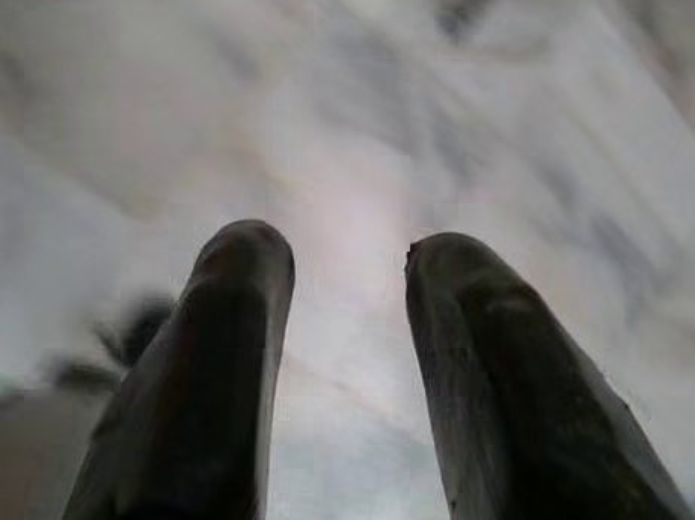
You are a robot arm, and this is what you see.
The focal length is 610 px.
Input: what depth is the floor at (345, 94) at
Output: 66.5 centimetres
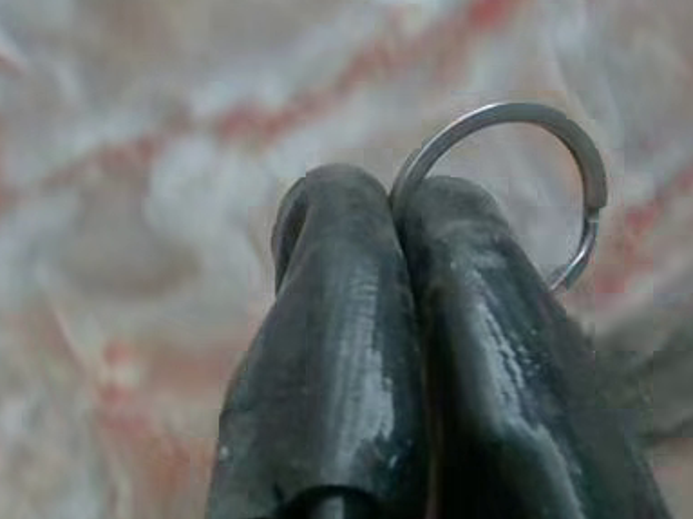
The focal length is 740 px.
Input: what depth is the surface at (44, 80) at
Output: 31.2 centimetres
